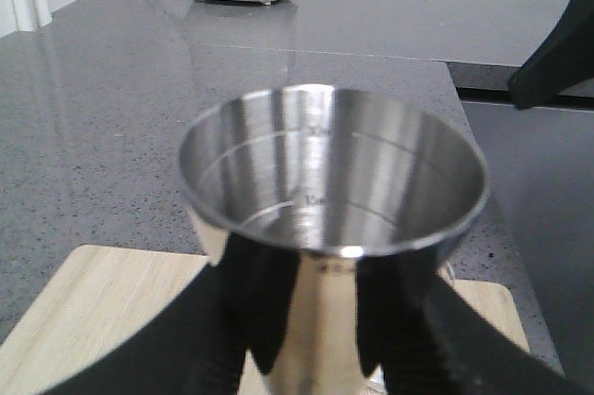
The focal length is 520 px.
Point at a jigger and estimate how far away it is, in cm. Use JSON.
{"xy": [331, 196], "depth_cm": 12.3}
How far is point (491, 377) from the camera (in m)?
0.064
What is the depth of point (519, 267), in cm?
36.2
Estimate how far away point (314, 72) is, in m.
0.658
